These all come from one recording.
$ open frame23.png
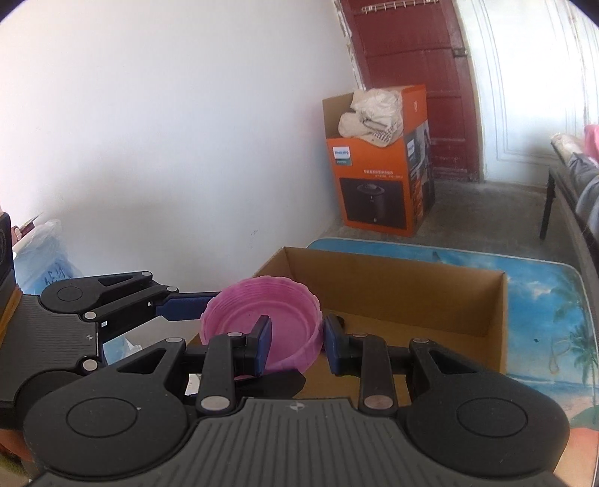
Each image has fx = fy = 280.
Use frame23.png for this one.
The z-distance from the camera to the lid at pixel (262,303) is 6.4 inches.
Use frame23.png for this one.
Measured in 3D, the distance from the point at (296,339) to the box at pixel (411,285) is 8.7 inches.
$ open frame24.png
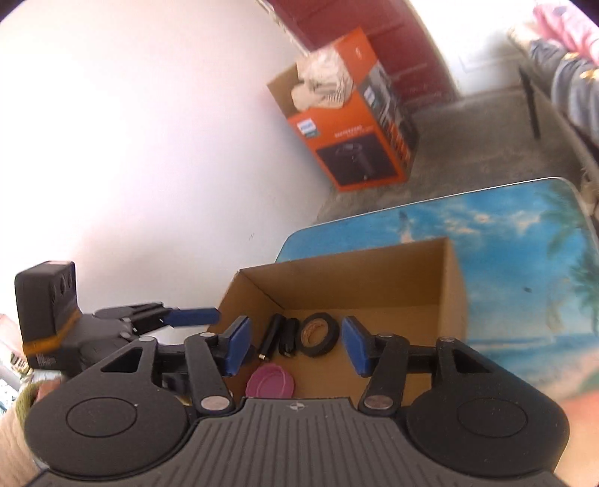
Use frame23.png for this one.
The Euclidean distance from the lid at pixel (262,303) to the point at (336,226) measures 57.7 inches.
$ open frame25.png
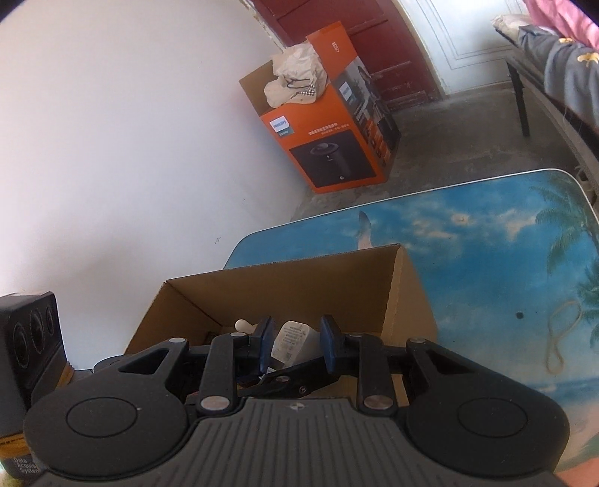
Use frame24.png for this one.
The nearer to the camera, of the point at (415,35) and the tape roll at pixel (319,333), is the tape roll at pixel (319,333).
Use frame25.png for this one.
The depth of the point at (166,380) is 2.5 inches.
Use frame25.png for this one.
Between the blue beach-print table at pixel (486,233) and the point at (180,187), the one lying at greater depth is the point at (180,187).
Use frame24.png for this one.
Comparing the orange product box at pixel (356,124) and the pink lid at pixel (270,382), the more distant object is the orange product box.
